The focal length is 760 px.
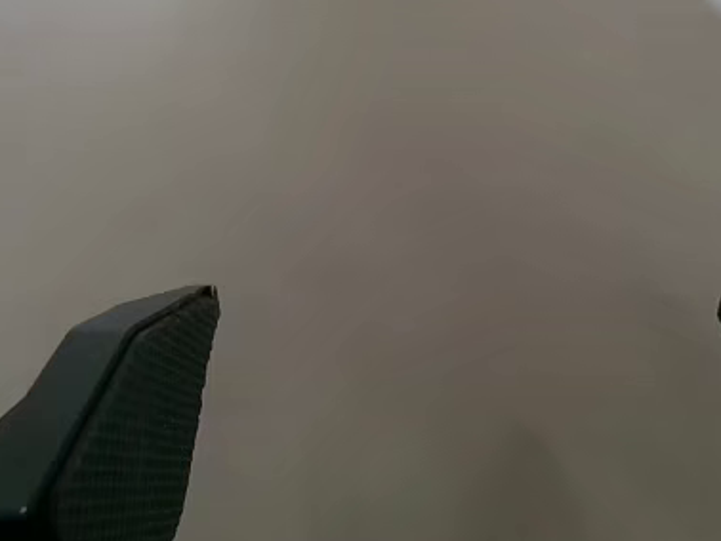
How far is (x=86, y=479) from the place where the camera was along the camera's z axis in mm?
65

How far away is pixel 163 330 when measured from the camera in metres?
0.083

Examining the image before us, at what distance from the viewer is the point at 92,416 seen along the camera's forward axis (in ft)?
0.219

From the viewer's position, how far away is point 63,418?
2.57 inches

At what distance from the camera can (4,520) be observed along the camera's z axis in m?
0.058

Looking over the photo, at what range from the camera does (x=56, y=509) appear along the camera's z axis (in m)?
0.060

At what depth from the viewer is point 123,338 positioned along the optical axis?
0.076m

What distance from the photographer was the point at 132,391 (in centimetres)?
7.5

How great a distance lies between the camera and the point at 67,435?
0.209ft
